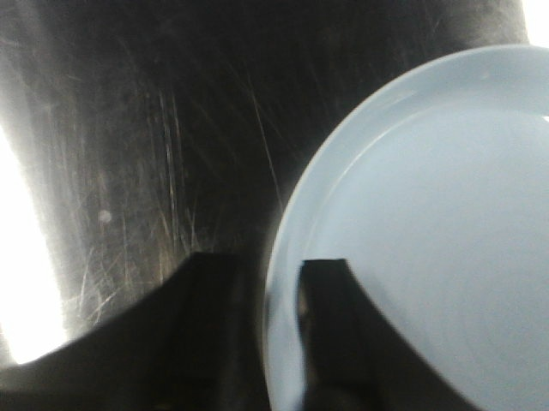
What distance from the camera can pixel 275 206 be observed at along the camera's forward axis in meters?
0.16

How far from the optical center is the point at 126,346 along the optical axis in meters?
0.07

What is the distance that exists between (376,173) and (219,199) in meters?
0.06

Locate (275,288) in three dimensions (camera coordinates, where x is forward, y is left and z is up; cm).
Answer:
(14.5, -0.4, -3.5)

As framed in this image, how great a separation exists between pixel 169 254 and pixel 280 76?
0.252 ft

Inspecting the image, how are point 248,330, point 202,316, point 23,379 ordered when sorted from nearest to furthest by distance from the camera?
point 23,379
point 202,316
point 248,330

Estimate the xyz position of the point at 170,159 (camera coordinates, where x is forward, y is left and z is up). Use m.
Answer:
(0.157, 0.035, 0.010)

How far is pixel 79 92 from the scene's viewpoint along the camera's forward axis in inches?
6.07

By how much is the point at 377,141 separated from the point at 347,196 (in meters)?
0.02

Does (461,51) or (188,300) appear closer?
(188,300)

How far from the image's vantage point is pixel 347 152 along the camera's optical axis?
0.15 metres

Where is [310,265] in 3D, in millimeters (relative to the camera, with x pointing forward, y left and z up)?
(104, -11, -19)

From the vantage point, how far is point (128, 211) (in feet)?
0.51

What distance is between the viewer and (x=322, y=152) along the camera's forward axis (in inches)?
5.87

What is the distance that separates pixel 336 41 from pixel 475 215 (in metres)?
0.08

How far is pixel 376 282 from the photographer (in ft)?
0.50

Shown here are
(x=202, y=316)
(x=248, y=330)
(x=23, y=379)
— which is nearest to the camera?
(x=23, y=379)

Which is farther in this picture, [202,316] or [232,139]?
[232,139]

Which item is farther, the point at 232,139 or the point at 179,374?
the point at 232,139

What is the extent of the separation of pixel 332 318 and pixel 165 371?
0.03m

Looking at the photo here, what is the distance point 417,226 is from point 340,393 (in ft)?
0.32

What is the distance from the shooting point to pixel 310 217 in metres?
0.15

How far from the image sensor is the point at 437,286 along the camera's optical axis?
152mm
